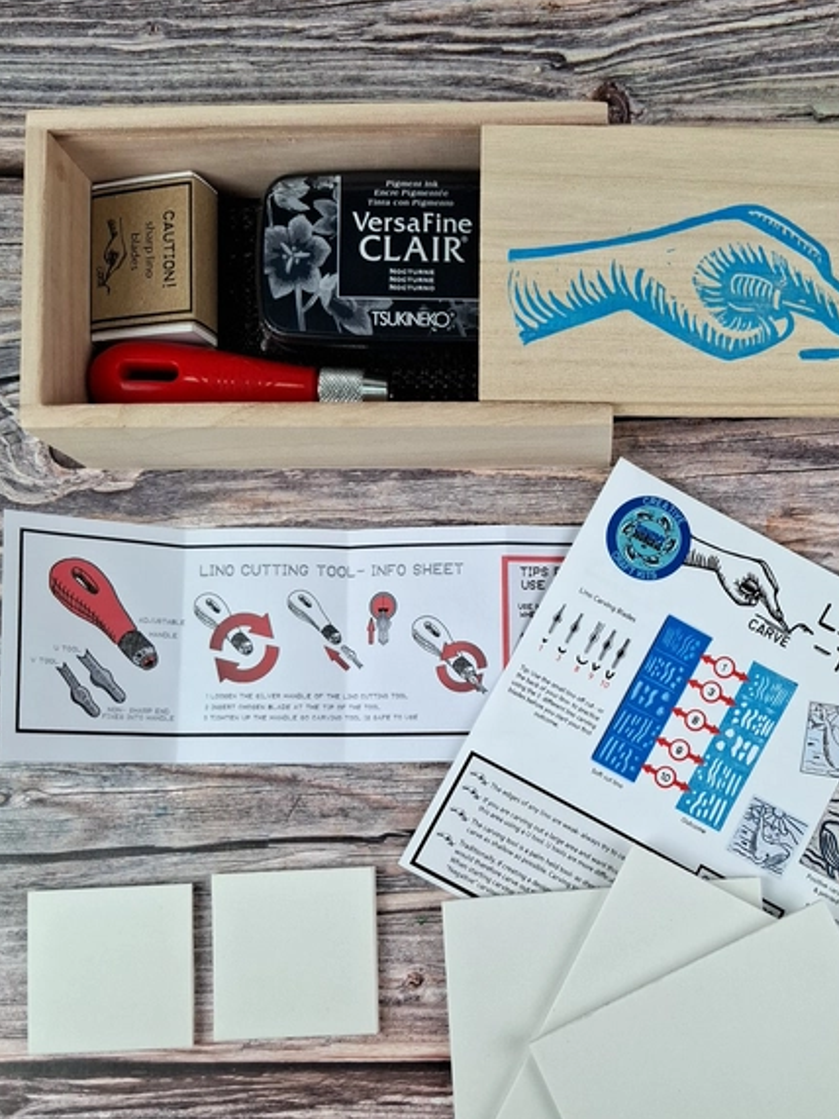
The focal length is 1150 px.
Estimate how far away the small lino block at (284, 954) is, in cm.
35.7
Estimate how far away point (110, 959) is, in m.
0.355
